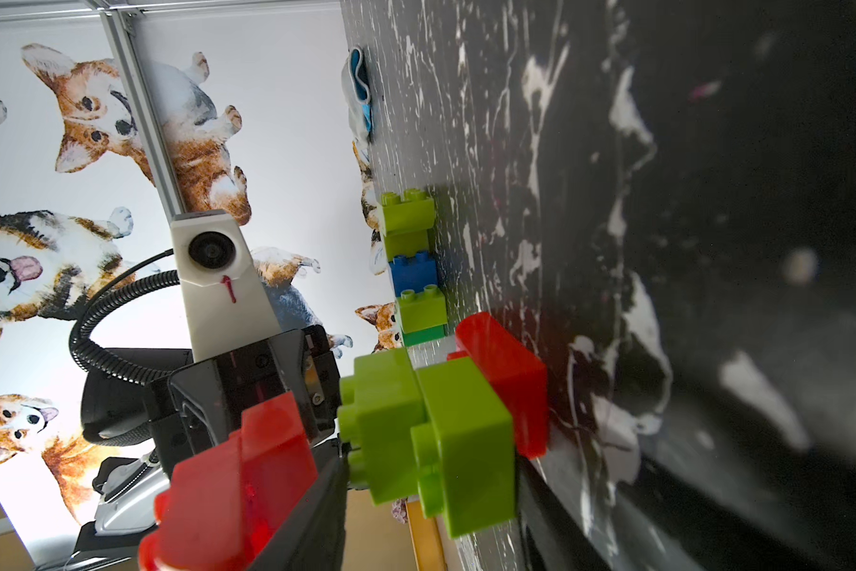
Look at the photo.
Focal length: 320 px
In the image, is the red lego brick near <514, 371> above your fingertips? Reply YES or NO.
YES.
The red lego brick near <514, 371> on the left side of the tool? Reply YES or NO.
NO.
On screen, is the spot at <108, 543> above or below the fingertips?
Below.
